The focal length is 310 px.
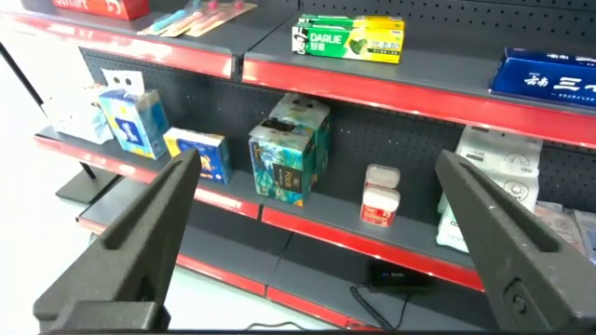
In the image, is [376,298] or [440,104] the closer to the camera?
[440,104]

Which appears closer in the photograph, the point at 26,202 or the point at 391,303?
the point at 391,303

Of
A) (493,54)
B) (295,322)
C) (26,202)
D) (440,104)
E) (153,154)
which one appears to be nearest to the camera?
(440,104)

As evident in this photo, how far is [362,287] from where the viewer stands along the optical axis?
3.203ft

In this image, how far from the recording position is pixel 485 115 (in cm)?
43.5

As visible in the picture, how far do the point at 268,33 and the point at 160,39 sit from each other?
199mm

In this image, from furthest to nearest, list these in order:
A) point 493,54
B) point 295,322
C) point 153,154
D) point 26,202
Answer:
point 26,202
point 295,322
point 153,154
point 493,54

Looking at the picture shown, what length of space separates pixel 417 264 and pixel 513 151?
34.6cm

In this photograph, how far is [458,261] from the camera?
67.1cm

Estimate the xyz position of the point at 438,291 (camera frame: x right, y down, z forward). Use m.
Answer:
(0.450, 0.384, 0.982)

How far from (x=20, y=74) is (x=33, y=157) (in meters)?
0.53

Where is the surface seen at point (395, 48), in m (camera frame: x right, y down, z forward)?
(0.156, -0.199, 0.490)

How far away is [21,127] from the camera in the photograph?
158.7 cm

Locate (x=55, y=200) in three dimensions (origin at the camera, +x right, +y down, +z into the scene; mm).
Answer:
(-1028, 118, 1283)

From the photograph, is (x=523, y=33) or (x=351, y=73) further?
(x=523, y=33)

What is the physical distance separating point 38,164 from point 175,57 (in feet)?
4.35

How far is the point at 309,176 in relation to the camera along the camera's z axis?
0.75m

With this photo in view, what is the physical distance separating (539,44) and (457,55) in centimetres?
18.0

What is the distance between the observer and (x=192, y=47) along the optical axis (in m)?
0.54

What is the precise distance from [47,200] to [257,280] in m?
1.01

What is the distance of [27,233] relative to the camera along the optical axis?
1.18 meters

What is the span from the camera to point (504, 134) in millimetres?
717

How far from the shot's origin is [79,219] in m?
1.09
